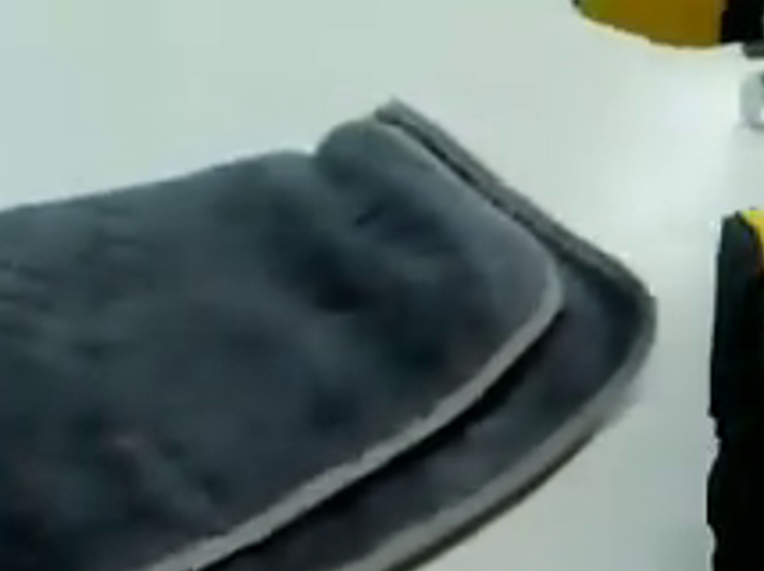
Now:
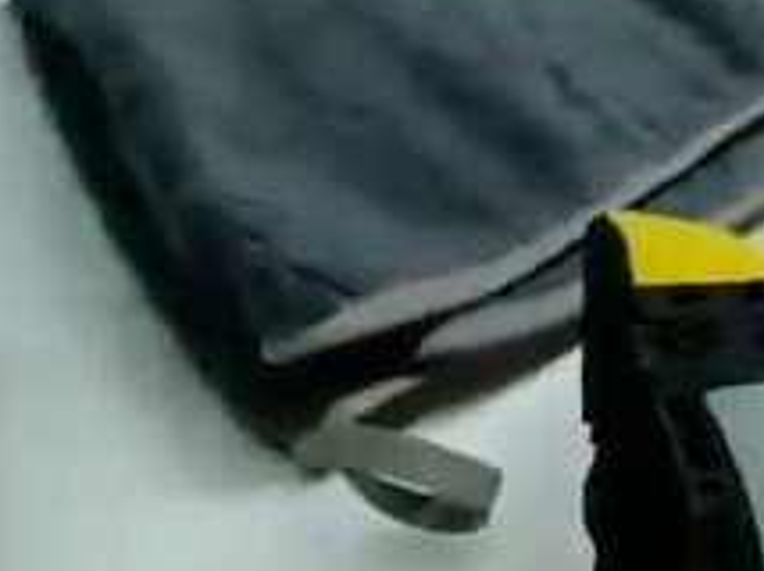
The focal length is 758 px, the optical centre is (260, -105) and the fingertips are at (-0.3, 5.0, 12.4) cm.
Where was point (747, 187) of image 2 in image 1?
[394, 531]
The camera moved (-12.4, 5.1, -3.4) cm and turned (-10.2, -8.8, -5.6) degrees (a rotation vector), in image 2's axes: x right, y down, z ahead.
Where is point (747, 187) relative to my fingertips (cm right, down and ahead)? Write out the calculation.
Match in image 1: (394, 531)
Lens distortion: too large to triangulate
Depth ~ 20.8 cm
Right of the camera ~ 16.9 cm
Down from the camera ~ 10.1 cm
Offset = (right, down, depth) - fingertips = (16.9, 10.1, 20.8) - (-0.3, 5.0, 12.4) = (17.2, 5.1, 8.4) cm
Would closing now pinch that exact spot? no
